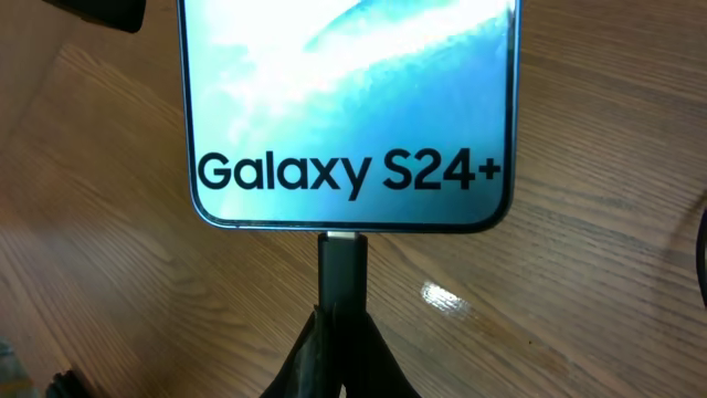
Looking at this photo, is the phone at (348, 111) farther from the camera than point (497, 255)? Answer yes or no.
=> No.
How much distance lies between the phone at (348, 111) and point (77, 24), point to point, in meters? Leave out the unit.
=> 0.775
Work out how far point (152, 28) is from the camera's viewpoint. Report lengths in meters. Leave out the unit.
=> 0.540
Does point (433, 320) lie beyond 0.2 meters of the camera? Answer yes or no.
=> Yes.
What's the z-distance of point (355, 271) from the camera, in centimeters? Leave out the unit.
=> 8.5
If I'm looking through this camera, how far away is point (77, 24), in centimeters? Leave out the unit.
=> 61.7
